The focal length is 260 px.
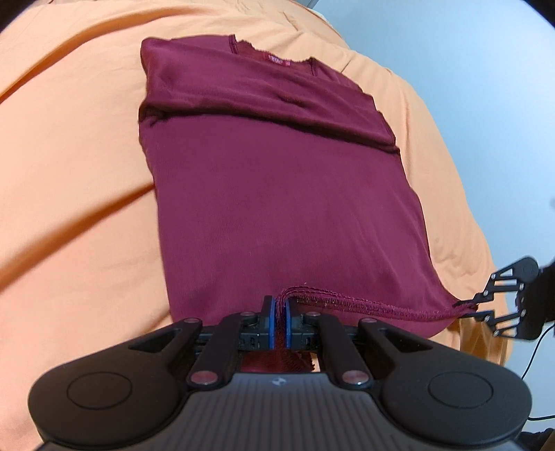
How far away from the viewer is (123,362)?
0.197 ft

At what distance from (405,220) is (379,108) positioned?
0.964 ft

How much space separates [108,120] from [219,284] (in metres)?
0.195

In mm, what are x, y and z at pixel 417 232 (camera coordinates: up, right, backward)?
(16, 194, -338)

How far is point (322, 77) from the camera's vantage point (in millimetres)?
403

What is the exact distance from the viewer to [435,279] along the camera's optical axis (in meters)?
0.327

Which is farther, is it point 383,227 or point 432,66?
point 432,66

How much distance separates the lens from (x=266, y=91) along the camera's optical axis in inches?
12.11

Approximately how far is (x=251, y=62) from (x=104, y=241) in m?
0.318

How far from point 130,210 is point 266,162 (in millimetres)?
138

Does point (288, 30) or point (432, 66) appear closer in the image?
point (288, 30)

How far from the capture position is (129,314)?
15.2cm

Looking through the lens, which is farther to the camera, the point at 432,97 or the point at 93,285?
the point at 432,97

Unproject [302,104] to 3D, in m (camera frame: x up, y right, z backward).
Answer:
(0.198, 0.028, -0.332)

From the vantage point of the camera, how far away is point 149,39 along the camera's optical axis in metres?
0.239

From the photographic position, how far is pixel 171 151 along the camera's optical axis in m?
0.205

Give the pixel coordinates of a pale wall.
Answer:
(468,69)

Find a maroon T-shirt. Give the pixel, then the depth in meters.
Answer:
(277, 194), 0.241 meters

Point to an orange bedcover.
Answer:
[69, 173]

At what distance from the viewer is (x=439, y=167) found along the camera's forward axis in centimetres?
49.7
